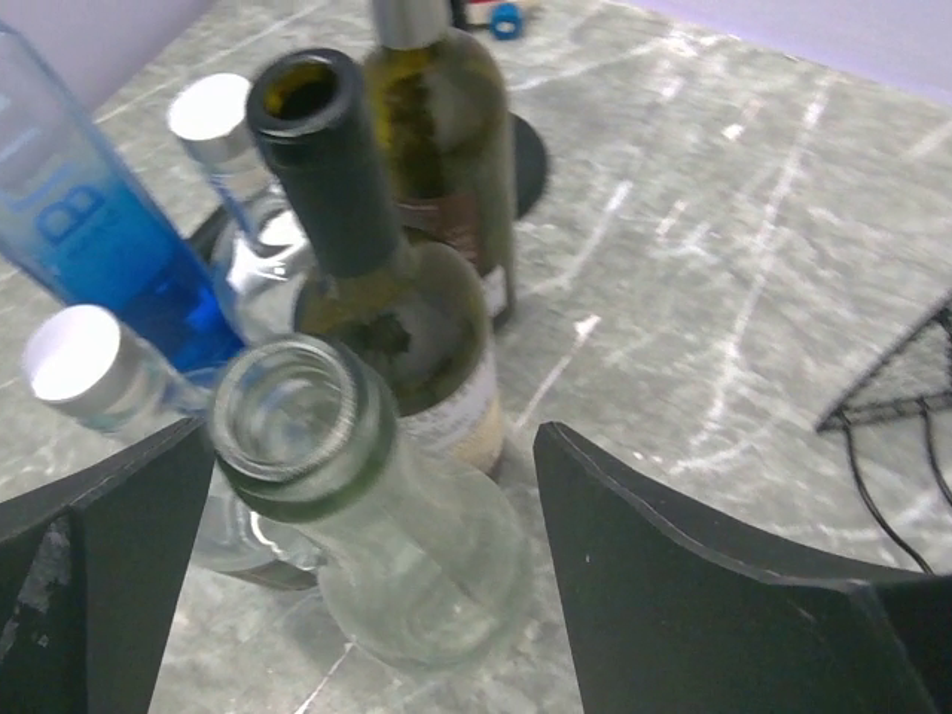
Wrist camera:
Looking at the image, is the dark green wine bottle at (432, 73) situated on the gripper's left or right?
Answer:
Right
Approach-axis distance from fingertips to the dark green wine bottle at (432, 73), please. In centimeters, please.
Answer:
17 cm
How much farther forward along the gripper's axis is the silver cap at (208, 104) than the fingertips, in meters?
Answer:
0.14 m
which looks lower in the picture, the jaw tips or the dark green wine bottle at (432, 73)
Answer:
The jaw tips
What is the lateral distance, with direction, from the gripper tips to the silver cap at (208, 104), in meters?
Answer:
0.06 m left
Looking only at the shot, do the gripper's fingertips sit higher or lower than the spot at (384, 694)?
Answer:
Higher
